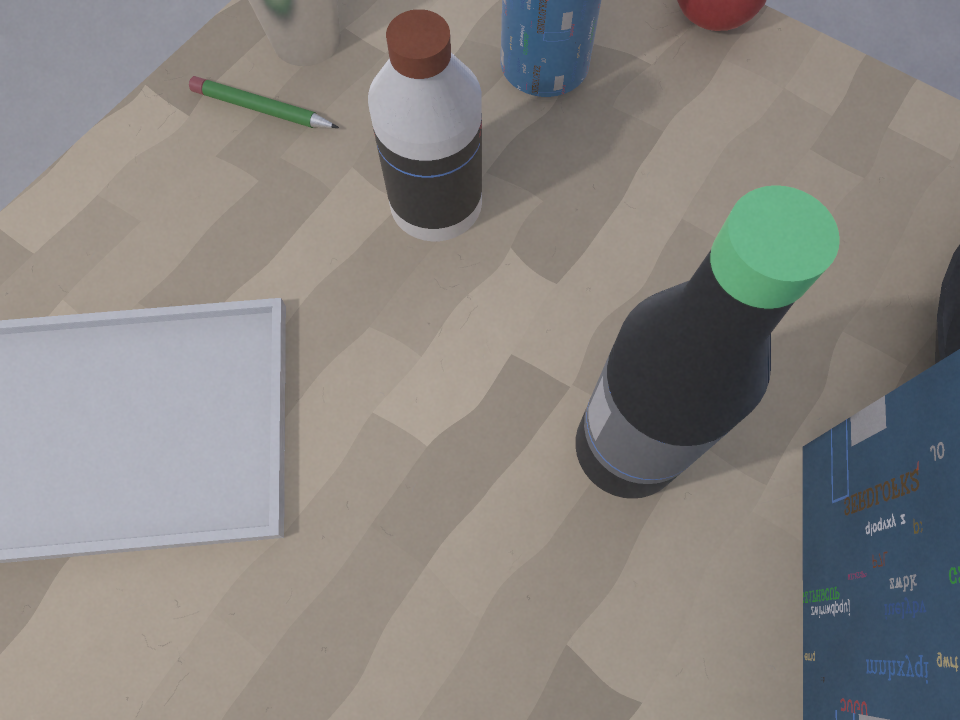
how much further back is the pen at <258, 103> compared to the bottle at <428, 129>
In inches, please.
The pen at <258, 103> sits 4.8 inches further back.
Distance from camera: which is greater, the spot at <404, 67> or the spot at <603, 500>?
Probably the spot at <603, 500>.
Find the distance between the spot at <843, 484> and the camera. In inches, please.
It's 14.1 inches away.
Straight-line distance, the spot at <204, 343> to the bottle at <428, 129> in inches?
The distance is about 7.3 inches.
For the spot at <607, 448> and the spot at <204, 343>, whose distance to the camera is larger?
It's the spot at <204, 343>.
